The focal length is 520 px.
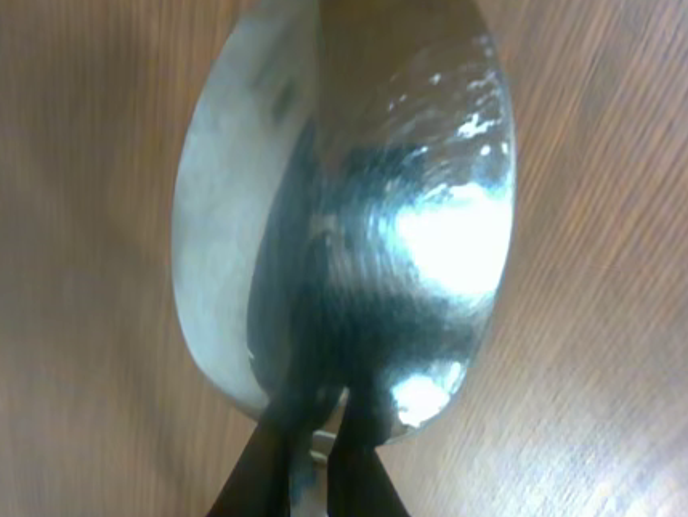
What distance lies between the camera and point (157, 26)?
0.14 meters

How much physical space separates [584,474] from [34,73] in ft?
0.77

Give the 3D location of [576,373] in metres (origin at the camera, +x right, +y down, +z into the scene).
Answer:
(0.077, 0.038, 0.179)

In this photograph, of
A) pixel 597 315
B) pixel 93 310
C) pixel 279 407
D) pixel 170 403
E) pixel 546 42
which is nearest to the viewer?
pixel 279 407

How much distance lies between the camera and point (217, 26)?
0.14 metres

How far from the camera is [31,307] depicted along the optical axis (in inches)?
7.62

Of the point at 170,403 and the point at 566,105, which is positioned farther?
the point at 170,403

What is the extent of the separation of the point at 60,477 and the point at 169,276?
0.475 feet

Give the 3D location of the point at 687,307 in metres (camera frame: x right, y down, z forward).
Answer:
(0.103, 0.015, 0.163)

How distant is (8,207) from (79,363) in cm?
7.0

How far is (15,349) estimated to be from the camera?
20.6cm

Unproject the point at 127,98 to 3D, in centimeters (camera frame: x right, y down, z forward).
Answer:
(-6.4, -4.7, 14.8)

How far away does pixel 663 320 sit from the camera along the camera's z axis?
0.545 ft

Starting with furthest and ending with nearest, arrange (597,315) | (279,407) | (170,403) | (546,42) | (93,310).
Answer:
(170,403), (93,310), (597,315), (546,42), (279,407)

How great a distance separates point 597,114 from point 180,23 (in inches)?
4.43

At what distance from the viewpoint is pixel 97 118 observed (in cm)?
15.2

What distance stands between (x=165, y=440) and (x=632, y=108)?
210 millimetres

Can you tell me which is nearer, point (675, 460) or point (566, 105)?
point (566, 105)

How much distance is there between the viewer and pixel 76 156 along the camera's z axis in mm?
159

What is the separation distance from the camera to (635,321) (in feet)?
0.55

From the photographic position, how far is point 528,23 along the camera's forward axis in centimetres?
12.8

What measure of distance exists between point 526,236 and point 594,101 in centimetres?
4.1

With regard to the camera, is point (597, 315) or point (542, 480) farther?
point (542, 480)
